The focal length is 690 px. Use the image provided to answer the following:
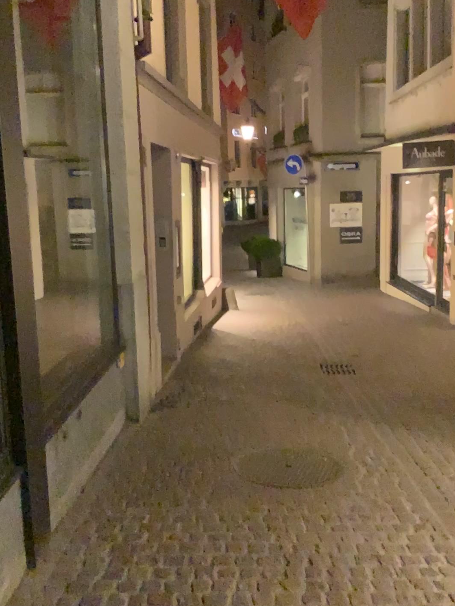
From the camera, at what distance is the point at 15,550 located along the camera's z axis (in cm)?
296

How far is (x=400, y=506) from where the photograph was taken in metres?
3.73

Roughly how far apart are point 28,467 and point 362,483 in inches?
78.6

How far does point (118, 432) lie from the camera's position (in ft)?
16.3

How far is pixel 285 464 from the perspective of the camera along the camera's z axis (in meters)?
4.36

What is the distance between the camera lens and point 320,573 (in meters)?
3.01

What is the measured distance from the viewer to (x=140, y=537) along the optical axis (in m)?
3.37

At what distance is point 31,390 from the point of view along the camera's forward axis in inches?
117

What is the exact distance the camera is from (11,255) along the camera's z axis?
286cm

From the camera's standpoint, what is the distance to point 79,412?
4.09 metres

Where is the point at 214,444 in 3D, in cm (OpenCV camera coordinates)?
(-9, 98, 478)

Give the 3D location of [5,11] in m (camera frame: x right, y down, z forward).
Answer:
(-0.90, -1.18, 2.77)

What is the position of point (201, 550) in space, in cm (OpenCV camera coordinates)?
(-12, 116, 324)
